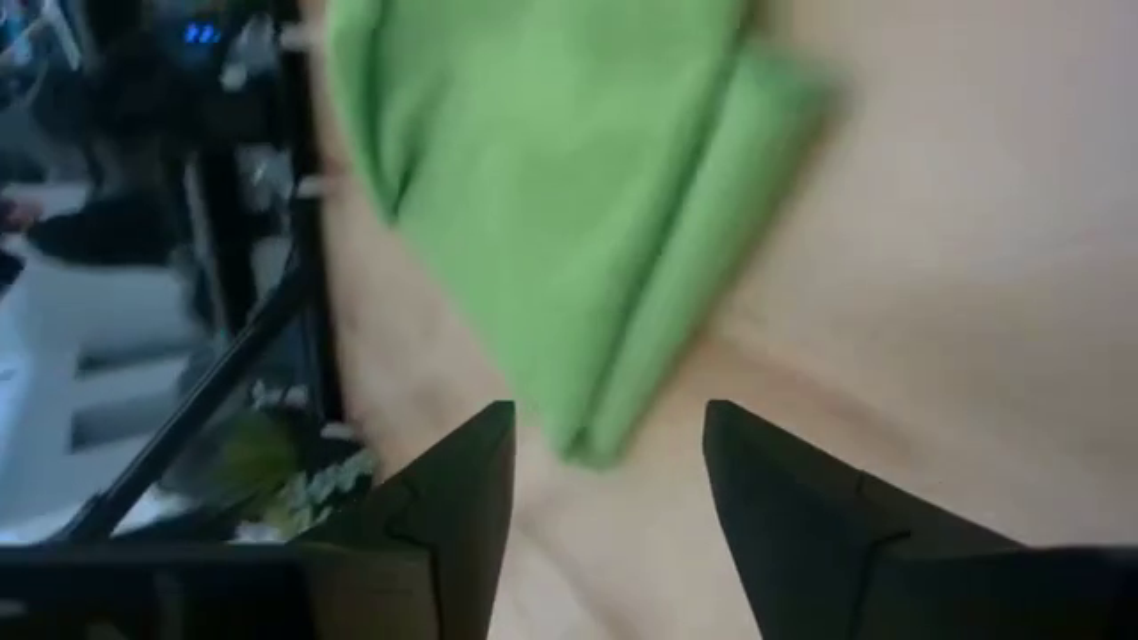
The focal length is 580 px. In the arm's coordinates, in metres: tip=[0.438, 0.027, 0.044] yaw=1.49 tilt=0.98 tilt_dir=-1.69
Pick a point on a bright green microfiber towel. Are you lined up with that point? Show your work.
Bright green microfiber towel: pixel (578, 130)
Spot straight below the gripper: (791, 363)
Gap right in the image ≈ -0.063 m
Gap up in the image ≈ 0.051 m
Image right, in the arm's axes = (cos(yaw), sin(yaw)) = (cos(1.49), sin(1.49)) = (0.081, 0.997)
Image up, in the arm's axes = (-sin(yaw), cos(yaw)) = (-0.997, 0.081)
Move = gap right · image right + gap up · image up = -0.063 · (0.081, 0.997) + 0.051 · (-0.997, 0.081) = (-0.056, -0.059) m
Target = tip + move = (0.438, 0.027) + (-0.056, -0.059) = (0.382, -0.032) m
Length of the move = √((-0.056)² + (-0.059)²) = 0.081 m
Lined up (within 0.02 m)? 0.081 ≥ 0.02, so no
